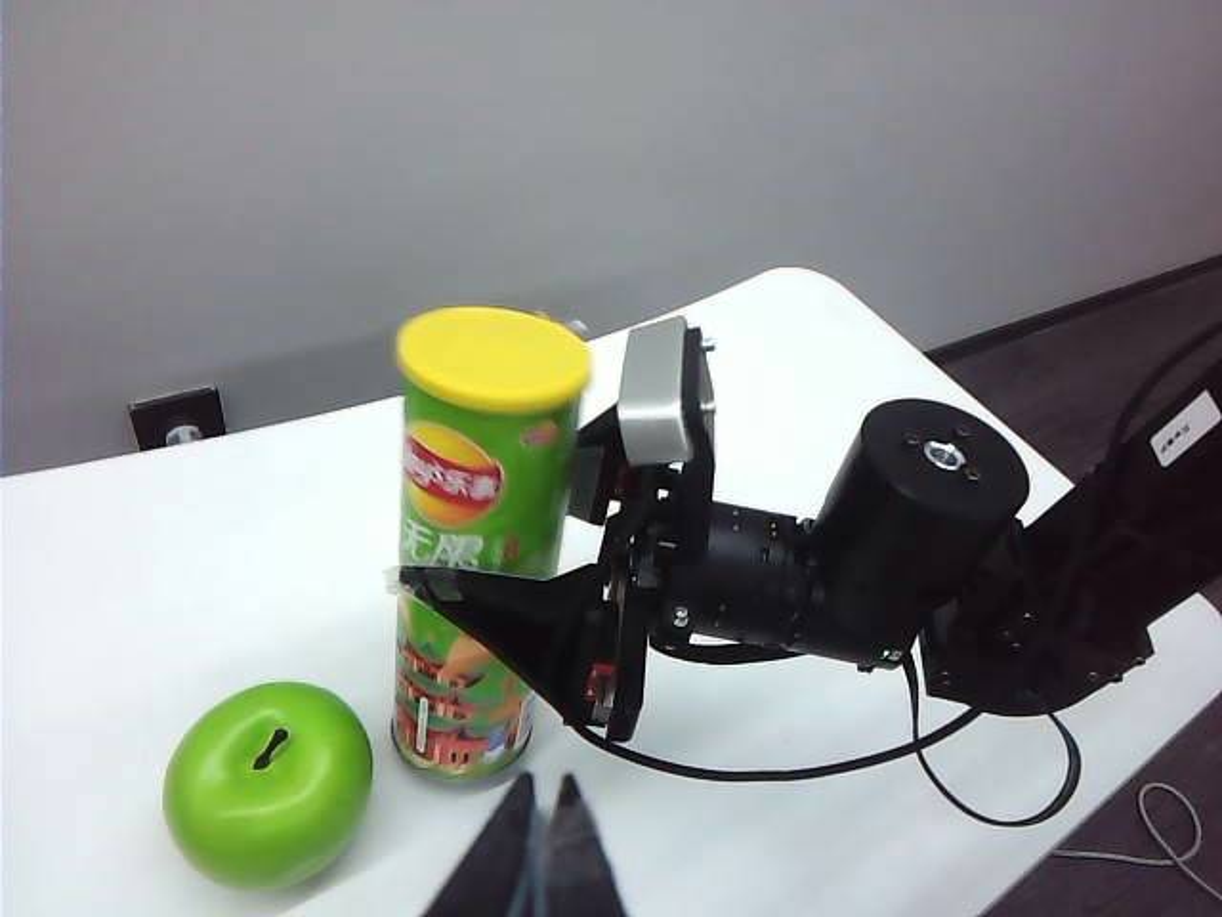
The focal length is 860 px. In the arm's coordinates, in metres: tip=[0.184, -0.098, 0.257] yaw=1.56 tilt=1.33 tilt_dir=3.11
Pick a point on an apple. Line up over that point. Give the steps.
Apple: pixel (264, 793)
Going straight down, the gripper lands: below the picture
Error right in the picture ≈ -0.101 m
Error up in the picture ≈ 0.111 m
Picture right, in the arm's axes = (cos(yaw), sin(yaw)) = (cos(1.56), sin(1.56)) = (0.011, 1.000)
Picture up, in the arm's axes = (-sin(yaw), cos(yaw)) = (-1.000, 0.011)
Move = error right × picture right + error up × picture up = -0.101 × (0.011, 1.000) + 0.111 × (-1.000, 0.011) = (-0.112, -0.100) m
New position = tip + move = (0.184, -0.098) + (-0.112, -0.100) = (0.072, -0.198) m
Distance to move = √((-0.112)² + (-0.100)²) = 0.150 m
Already lined up (within 0.02 m)? 0.150 ≥ 0.02, so no
